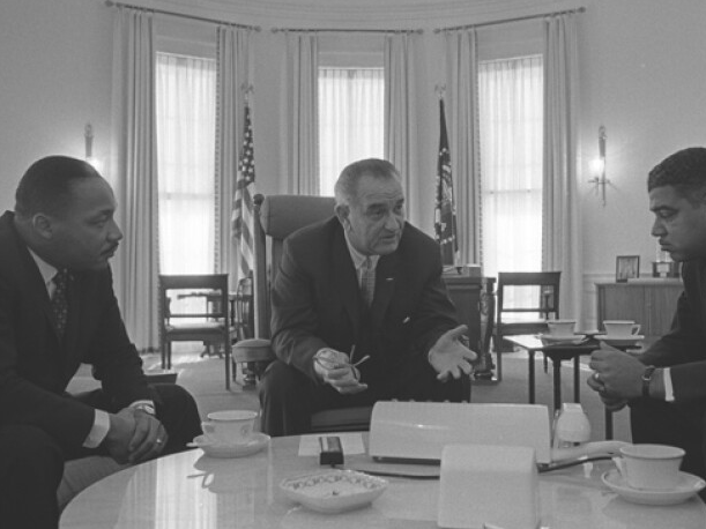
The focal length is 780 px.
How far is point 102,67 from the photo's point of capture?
24.5ft

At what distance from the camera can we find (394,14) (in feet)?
27.4

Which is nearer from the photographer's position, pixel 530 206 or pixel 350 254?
pixel 350 254

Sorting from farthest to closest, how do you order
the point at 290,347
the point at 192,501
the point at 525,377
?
the point at 525,377 > the point at 290,347 > the point at 192,501

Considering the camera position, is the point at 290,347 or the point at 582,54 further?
the point at 582,54

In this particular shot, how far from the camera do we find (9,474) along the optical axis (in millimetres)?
1615

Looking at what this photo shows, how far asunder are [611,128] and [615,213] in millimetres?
826

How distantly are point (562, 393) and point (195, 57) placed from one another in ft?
16.6

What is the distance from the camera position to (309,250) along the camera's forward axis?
268cm

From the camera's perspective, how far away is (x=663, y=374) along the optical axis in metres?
1.88

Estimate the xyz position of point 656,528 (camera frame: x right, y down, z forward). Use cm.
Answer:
(48, 41, 120)

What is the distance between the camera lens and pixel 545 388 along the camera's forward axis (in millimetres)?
5354

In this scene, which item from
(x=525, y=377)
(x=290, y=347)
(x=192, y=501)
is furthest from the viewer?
(x=525, y=377)

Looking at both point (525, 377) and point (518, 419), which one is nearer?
point (518, 419)

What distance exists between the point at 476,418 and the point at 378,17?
7449mm

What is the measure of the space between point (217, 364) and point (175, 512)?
18.7 ft

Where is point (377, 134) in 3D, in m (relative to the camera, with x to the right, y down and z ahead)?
(0.26, -1.39, 8.29)

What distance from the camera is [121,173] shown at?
295 inches

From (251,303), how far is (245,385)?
88 cm

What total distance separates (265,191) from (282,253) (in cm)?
513

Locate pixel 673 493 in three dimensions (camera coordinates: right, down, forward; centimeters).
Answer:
(54, 39, 129)

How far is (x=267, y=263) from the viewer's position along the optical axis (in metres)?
3.27

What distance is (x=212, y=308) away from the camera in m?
7.30
